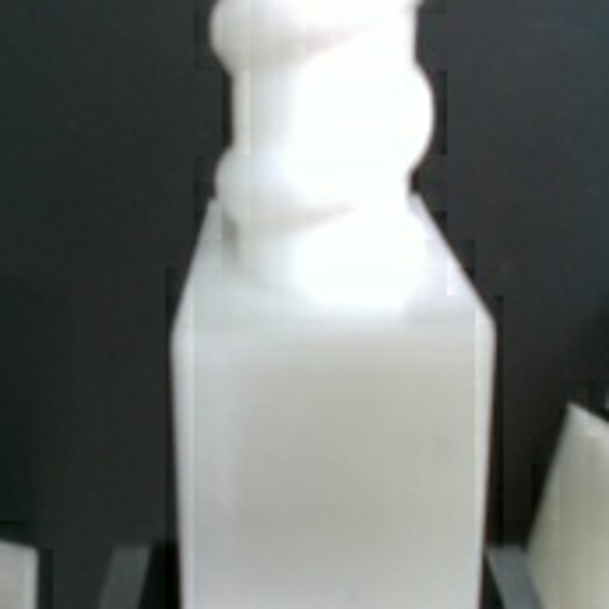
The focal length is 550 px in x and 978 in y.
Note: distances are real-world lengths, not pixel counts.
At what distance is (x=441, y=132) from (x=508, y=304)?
3.0 cm

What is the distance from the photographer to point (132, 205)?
12.5 cm

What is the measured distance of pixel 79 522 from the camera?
137 millimetres

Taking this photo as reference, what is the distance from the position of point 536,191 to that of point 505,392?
1.12 inches

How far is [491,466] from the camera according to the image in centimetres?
14.2

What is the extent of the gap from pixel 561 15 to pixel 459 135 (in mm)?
26

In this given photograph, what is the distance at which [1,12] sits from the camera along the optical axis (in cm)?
11.6

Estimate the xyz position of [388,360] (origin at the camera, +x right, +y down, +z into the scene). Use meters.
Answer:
(0.009, 0.003, 0.059)

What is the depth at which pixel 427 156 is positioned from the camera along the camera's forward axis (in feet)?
0.42

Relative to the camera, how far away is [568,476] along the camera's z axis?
0.451 ft

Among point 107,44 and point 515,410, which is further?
point 515,410

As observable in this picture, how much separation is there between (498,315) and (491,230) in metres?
0.01

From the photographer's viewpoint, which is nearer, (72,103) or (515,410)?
(72,103)

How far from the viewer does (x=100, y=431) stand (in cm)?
13.3

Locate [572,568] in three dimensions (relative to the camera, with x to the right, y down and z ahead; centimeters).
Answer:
(6.1, 3.4, 13.1)

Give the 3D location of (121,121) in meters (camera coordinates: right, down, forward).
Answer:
(-0.041, -0.023, 0.122)

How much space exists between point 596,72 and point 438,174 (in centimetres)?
3.7

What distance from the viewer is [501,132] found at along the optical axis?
0.422 feet

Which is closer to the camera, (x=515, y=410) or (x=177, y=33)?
(x=177, y=33)

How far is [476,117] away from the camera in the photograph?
128 mm
